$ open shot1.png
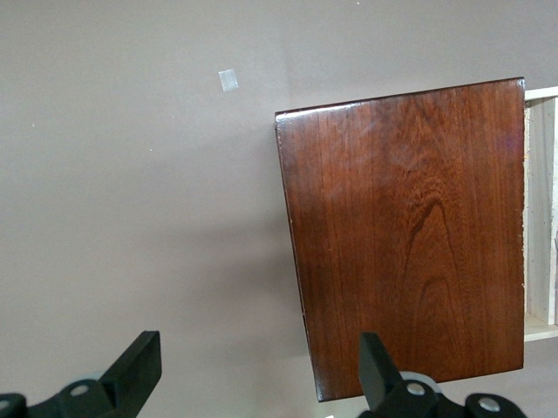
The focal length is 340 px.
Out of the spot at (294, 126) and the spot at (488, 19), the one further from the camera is the spot at (488, 19).
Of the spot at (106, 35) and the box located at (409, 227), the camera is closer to the box located at (409, 227).
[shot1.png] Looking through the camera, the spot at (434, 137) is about 348 mm away.
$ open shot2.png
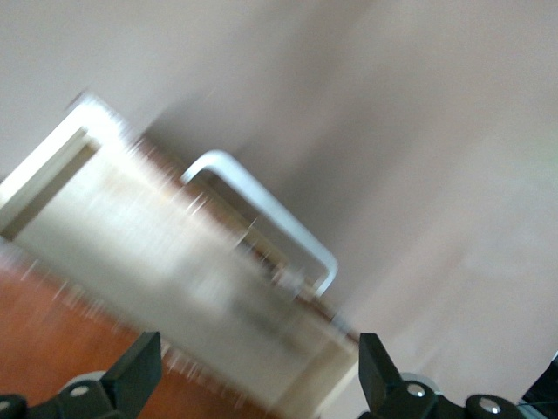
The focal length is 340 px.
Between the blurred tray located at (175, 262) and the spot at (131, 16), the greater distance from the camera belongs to the spot at (131, 16).
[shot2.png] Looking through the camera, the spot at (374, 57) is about 442 mm away.
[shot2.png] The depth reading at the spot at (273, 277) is 311 mm.
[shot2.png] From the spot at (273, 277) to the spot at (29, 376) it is 187 mm.
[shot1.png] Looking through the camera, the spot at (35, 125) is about 525 mm away.
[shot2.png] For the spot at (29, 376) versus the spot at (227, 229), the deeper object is the spot at (227, 229).
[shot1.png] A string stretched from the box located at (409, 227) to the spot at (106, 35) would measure 509 mm.
